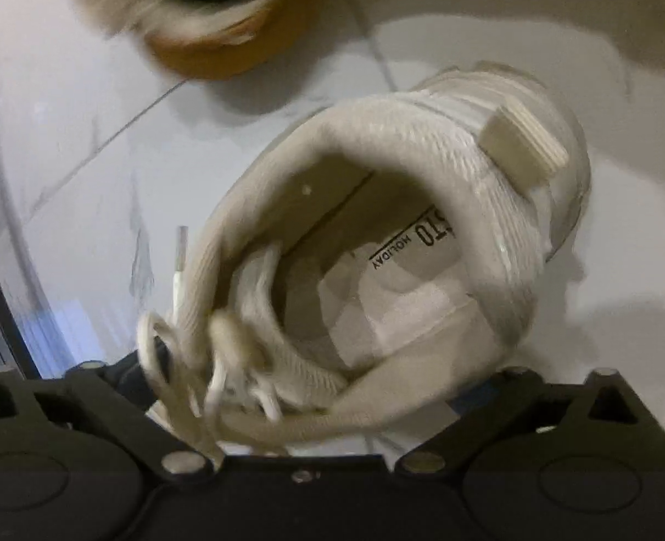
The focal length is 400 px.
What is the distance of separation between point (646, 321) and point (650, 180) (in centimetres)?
6.8

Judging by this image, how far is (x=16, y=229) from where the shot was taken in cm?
33.8

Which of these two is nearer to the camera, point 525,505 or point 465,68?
point 525,505

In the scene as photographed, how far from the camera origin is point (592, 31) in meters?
0.129

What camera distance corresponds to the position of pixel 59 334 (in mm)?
357

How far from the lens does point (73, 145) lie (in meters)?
0.264

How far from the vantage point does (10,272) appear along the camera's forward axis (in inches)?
14.73

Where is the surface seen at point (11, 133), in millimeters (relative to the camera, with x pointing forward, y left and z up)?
(301, 319, 133)

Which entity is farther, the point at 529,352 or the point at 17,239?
the point at 17,239

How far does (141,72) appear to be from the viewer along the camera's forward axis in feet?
0.721

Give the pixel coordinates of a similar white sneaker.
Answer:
(390, 239)

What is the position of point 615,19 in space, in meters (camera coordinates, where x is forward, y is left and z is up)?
(0.122, -0.127, 0.105)

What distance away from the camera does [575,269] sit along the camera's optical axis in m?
0.167

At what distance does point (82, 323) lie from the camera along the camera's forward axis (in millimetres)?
329

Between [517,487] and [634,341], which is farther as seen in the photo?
[634,341]

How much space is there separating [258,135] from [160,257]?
0.114m

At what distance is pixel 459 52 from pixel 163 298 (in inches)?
9.41

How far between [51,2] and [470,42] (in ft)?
1.103
